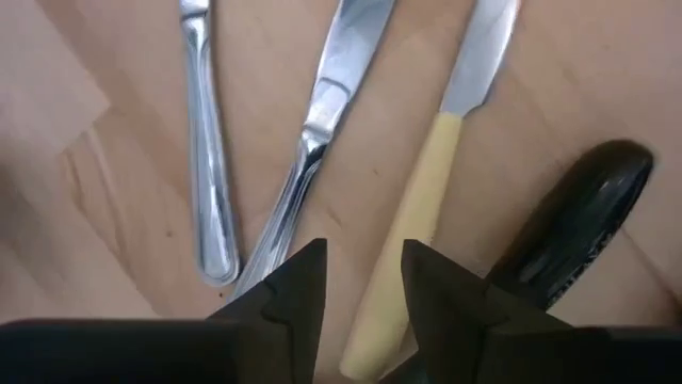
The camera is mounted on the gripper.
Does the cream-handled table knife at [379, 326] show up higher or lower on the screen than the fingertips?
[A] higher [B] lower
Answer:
B
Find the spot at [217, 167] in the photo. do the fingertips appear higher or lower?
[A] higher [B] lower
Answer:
B
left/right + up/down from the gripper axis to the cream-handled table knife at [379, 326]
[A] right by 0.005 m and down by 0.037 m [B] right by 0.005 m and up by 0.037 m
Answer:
A
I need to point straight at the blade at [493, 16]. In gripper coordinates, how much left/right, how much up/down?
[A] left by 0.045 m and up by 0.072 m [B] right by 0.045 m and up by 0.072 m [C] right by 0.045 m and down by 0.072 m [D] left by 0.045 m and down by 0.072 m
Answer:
B
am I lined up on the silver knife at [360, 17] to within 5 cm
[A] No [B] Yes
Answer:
A
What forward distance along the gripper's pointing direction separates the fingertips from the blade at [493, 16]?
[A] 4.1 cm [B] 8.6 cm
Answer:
A
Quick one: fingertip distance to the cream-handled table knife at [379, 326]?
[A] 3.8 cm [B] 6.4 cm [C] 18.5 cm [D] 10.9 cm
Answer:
A
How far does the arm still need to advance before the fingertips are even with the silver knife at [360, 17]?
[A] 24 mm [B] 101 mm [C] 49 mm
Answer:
C
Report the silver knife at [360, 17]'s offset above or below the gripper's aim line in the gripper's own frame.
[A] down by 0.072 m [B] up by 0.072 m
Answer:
B
